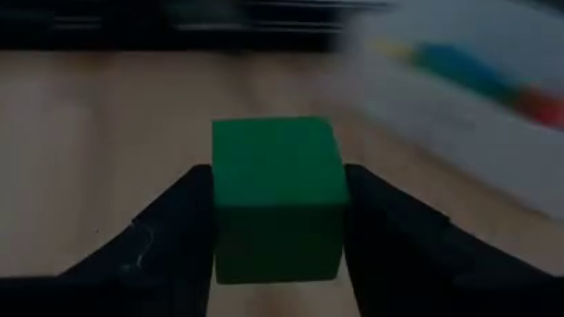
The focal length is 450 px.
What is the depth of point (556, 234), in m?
0.266
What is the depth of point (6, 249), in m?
0.214
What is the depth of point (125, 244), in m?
0.067
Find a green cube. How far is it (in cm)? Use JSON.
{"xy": [279, 173], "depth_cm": 9.8}
